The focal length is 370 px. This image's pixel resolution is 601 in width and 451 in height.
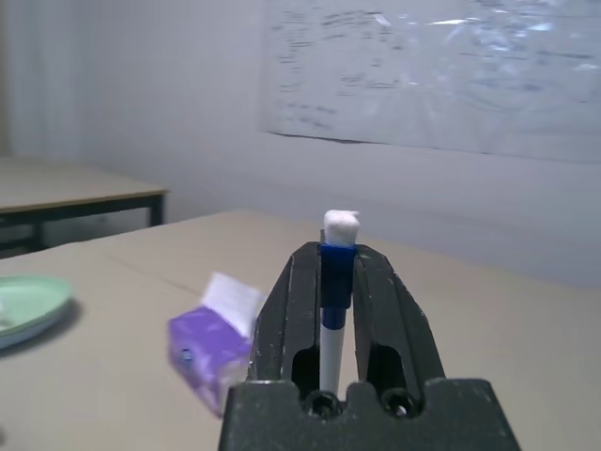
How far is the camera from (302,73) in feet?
5.181

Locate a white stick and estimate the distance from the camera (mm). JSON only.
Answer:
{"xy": [329, 349], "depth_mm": 134}

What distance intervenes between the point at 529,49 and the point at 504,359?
1.065 meters

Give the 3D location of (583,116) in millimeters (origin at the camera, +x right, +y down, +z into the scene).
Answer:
(875, -329, 1106)

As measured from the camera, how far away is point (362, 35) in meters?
1.418

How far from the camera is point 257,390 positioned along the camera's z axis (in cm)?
6.2

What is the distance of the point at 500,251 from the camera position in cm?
128.5

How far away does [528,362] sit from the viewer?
0.529m

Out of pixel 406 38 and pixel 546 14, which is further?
pixel 406 38

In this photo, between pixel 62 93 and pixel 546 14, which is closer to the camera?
pixel 546 14

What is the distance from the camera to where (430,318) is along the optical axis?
639mm

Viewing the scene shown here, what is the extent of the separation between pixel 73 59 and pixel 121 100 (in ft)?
1.859

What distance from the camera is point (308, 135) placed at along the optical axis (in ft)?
5.300

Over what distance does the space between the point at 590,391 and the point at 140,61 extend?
7.736 feet

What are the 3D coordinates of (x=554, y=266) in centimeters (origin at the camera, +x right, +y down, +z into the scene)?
(85.6, 13.6, 120.5)

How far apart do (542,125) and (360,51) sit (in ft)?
2.289

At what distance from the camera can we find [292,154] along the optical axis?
5.485 ft

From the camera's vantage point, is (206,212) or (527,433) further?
(206,212)
